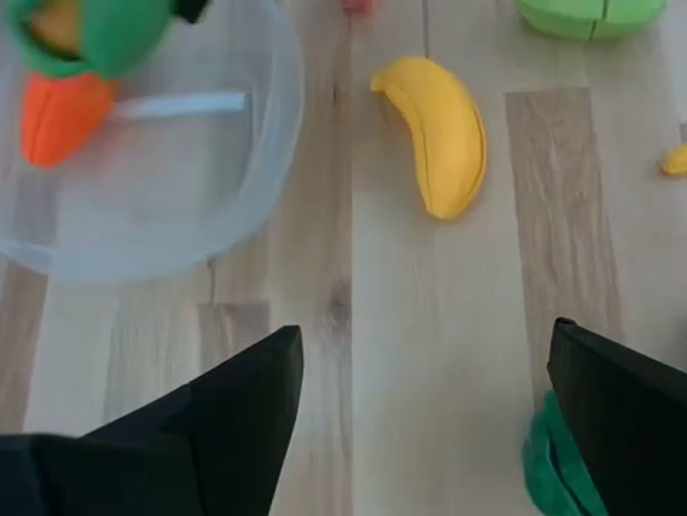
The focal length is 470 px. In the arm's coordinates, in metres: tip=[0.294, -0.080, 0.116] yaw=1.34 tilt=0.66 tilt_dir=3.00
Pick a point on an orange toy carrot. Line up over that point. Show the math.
Orange toy carrot: pixel (67, 105)
Where the gripper would land: (418, 378)
Gap right in the picture ≈ -0.185 m
Gap up in the picture ≈ 0.141 m
Picture right, in the arm's axes = (cos(yaw), sin(yaw)) = (cos(1.34), sin(1.34)) = (0.229, 0.973)
Picture up, in the arm's axes = (-sin(yaw), cos(yaw)) = (-0.973, 0.229)
Move = gap right × picture right + gap up × picture up = -0.185 × (0.229, 0.973) + 0.141 × (-0.973, 0.229) = (-0.180, -0.148) m
New position = tip + move = (0.294, -0.080) + (-0.180, -0.148) = (0.114, -0.228) m
Length of the move = √((-0.180)² + (-0.148)²) = 0.233 m
Lined up before the move (within 0.02 m)? 0.233 ≥ 0.02, so no
